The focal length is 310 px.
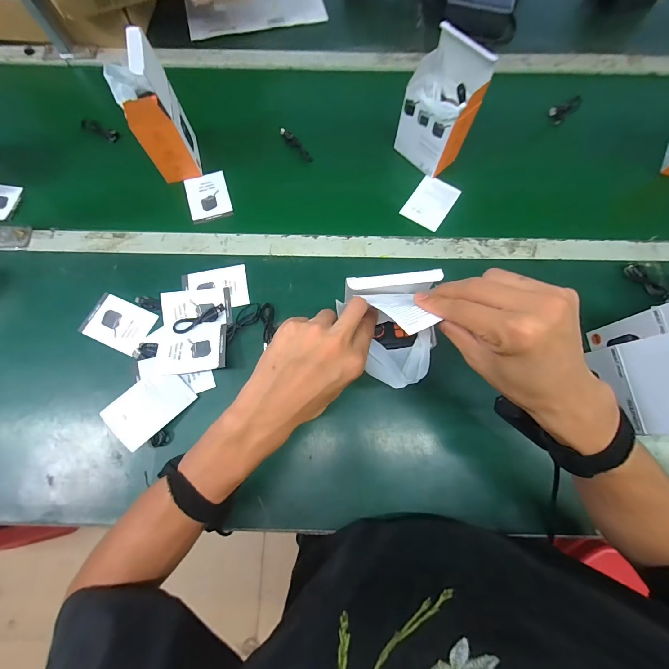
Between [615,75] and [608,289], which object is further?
[615,75]

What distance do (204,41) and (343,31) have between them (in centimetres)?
29.7

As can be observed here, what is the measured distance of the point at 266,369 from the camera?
0.267m

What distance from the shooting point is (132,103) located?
42.3cm

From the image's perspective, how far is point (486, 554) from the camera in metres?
0.286

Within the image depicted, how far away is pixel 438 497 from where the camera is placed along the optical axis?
39.6 cm

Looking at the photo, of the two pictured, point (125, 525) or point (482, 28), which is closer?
point (125, 525)

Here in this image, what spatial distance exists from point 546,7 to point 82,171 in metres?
1.102

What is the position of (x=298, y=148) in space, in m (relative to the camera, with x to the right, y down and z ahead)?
(-0.067, -0.348, 0.580)

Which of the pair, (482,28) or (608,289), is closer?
(608,289)

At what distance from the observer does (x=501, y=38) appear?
0.654 metres

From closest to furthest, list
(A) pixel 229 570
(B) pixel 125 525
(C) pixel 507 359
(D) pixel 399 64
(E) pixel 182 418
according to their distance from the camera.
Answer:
(C) pixel 507 359
(B) pixel 125 525
(E) pixel 182 418
(D) pixel 399 64
(A) pixel 229 570

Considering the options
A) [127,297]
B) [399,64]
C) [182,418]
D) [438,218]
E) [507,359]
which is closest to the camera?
[507,359]

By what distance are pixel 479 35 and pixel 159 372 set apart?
0.907 metres

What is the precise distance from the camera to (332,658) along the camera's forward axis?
185 millimetres

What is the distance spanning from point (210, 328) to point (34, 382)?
0.238 metres

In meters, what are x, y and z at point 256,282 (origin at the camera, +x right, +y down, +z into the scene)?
(-0.124, -0.082, 0.491)

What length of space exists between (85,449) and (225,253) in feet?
1.107

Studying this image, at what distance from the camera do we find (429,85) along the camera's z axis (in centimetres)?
49.0

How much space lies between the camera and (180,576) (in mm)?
832

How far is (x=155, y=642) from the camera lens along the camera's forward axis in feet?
0.713

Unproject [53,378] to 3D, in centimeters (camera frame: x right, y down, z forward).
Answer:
(-38.4, 6.0, 42.4)

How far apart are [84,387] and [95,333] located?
8.6 centimetres
